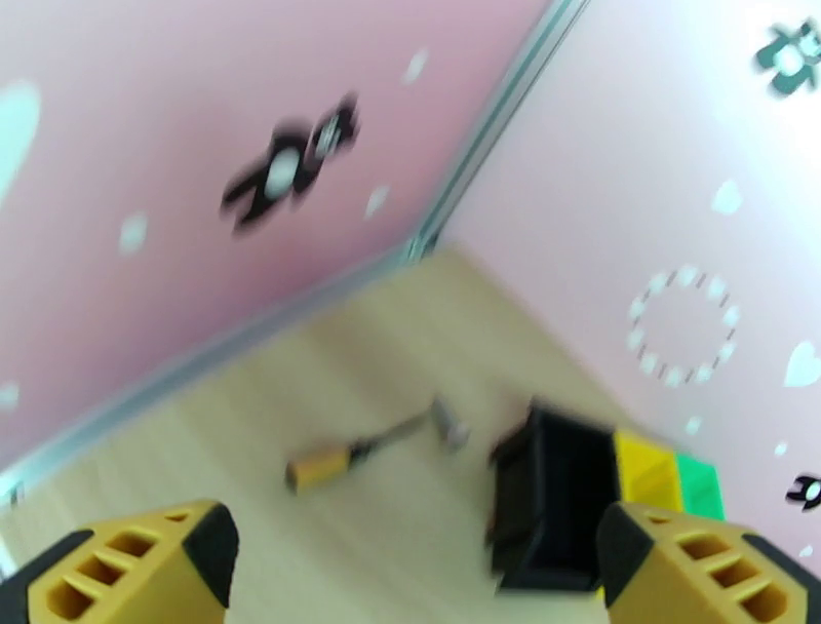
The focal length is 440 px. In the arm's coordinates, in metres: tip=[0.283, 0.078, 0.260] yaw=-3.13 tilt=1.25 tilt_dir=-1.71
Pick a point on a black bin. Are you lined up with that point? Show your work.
Black bin: at (557, 469)
Where the gripper would land, going straight down: (271, 591)
Error right in the picture ~ 0.300 m
Error up in the picture ~ 0.155 m
Picture right, in the arm's axes = (cos(yaw), sin(yaw)) = (cos(-3.13), sin(-3.13)) = (-1.000, -0.012)
Picture up, in the arm's axes = (-sin(yaw), cos(yaw)) = (0.012, -1.000)
Move = error right * picture right + error up * picture up = 0.300 * (-1.000, -0.012) + 0.155 * (0.012, -1.000) = (-0.298, -0.159) m
Goal = tip + move = (0.283, 0.078) + (-0.298, -0.159) = (-0.015, -0.081) m
Distance to move = sqrt((-0.298)**2 + (-0.159)**2) = 0.338 m
Lined up (within 0.02 m)? 0.338 >= 0.02, so no
